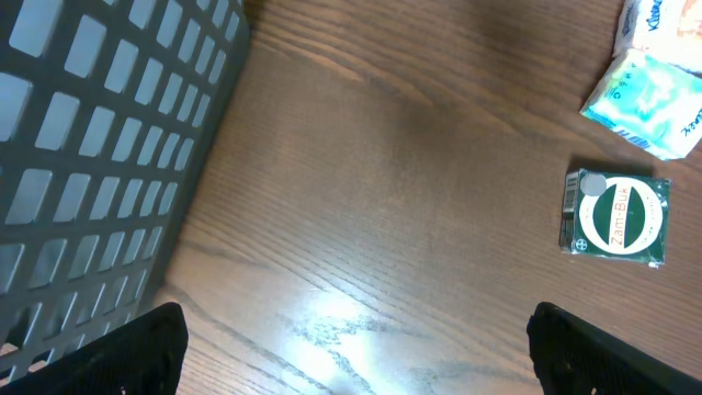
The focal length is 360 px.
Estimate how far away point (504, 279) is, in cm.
28.7
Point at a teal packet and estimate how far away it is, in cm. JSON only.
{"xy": [644, 102], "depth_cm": 25.5}
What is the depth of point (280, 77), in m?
0.320
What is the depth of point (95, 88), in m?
0.168
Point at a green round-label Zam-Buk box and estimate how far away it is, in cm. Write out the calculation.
Pixel: (615, 203)
Edge pixels: (610, 258), (620, 175)
Span in pixels = sqrt((620 - 610)^2 + (258 - 175)^2) = 84 px
Real span: about 6.1 cm
Depth = focal length * real span / span in pixels = 360 * 6.1 / 84 = 26.1 cm
